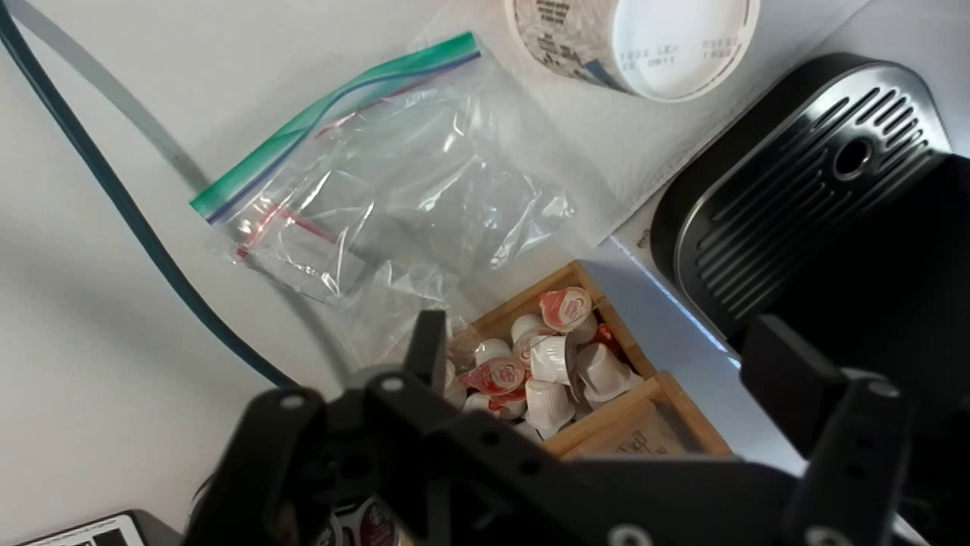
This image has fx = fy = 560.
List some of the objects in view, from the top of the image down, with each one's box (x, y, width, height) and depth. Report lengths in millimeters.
1. white paper towel: [415, 0, 453, 244]; 368 mm
2. white paper cup: [506, 0, 255, 102]; 220 mm
3. black coffee machine: [651, 54, 319, 490]; 392 mm
4. wooden box: [472, 262, 258, 196]; 293 mm
5. white paper cup: [568, 313, 31, 32]; 388 mm
6. white paper cup: [511, 314, 35, 30]; 399 mm
7. white paper cup: [530, 336, 44, 49]; 364 mm
8. white paper cup: [474, 339, 38, 27]; 399 mm
9. white creamer cup: [577, 344, 66, 62]; 380 mm
10. white paper cup: [525, 378, 50, 55]; 385 mm

